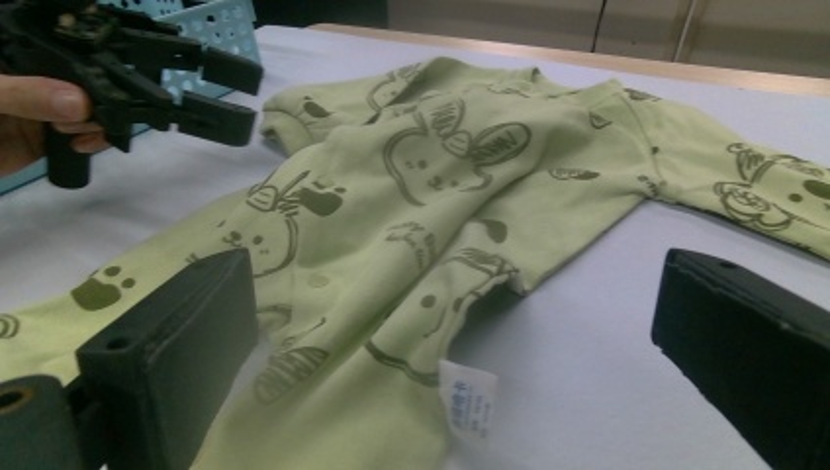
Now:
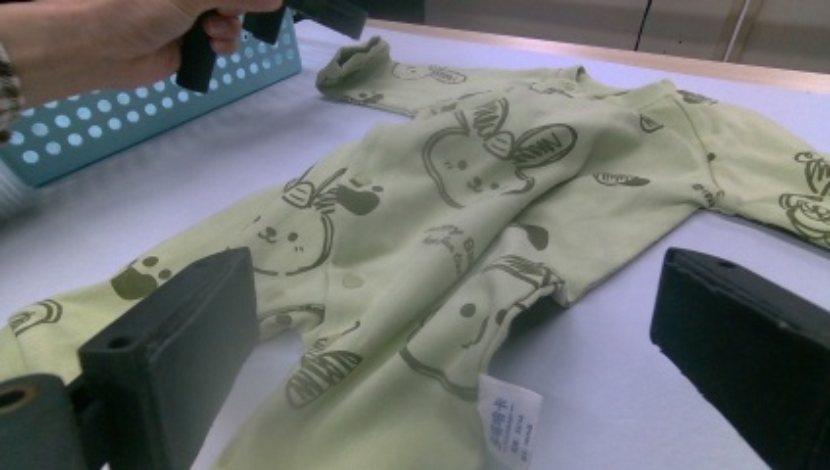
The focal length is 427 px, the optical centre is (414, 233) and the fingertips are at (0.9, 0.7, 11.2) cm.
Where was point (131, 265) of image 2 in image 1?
[92, 275]
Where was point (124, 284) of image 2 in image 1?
[85, 295]
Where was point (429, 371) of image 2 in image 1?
[393, 361]
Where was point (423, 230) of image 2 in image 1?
[386, 228]
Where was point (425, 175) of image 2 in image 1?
[387, 175]
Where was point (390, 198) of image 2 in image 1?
[353, 199]
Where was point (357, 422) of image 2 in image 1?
[326, 414]
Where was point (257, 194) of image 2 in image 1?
[218, 201]
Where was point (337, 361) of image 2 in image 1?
[304, 357]
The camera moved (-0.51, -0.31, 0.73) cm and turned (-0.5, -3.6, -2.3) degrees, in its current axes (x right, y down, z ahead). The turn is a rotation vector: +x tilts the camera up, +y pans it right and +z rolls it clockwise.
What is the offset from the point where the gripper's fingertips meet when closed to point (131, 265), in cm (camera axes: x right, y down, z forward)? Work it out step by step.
Same point in image 1: (92, 275)
Lens distortion: small
With the camera's turn undone = (92, 275) rotated by (0.5, 3.6, 2.3) degrees = (131, 258)
Parallax in y = 258 − 265 = -7 px, too small to triangulate
Depth ≈ 22.5 cm
Right of the camera ≈ -15.1 cm
Down from the camera ≈ 1.7 cm
Offset = (right, down, depth) − fingertips = (-15.1, 1.7, 22.5) − (0.9, 0.7, 11.2) = (-16.0, 1.0, 11.3) cm
Between the fingers? no
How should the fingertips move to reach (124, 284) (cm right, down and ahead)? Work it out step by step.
Same point in image 1: (85, 295)
Lens distortion: small
With the camera's turn undone = (85, 295) rotated by (0.5, 3.6, 2.3) degrees = (124, 276)
Parallax in y = 276 − 284 = -8 px, too small to triangulate
Depth ≈ 21.7 cm
Right of the camera ≈ -14.9 cm
Down from the camera ≈ 2.6 cm
Offset = (right, down, depth) − fingertips = (-14.9, 2.6, 21.7) − (0.9, 0.7, 11.2) = (-15.8, 1.9, 10.5) cm
Between the fingers? no
